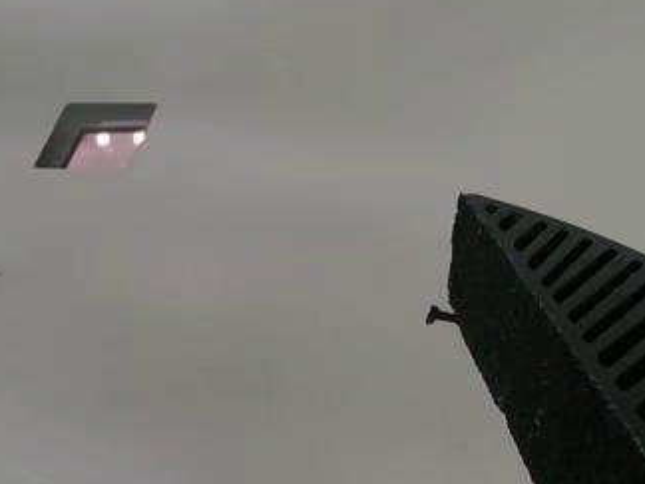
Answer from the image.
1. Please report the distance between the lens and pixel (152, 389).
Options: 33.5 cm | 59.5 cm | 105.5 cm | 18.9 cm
33.5 cm
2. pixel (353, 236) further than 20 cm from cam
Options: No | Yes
Yes
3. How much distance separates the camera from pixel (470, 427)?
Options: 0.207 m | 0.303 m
0.303 m
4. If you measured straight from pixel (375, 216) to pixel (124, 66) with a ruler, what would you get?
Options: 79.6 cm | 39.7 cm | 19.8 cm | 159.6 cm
19.8 cm
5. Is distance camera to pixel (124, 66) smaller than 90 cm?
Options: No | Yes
Yes
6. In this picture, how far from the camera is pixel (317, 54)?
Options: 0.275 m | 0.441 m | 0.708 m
0.441 m
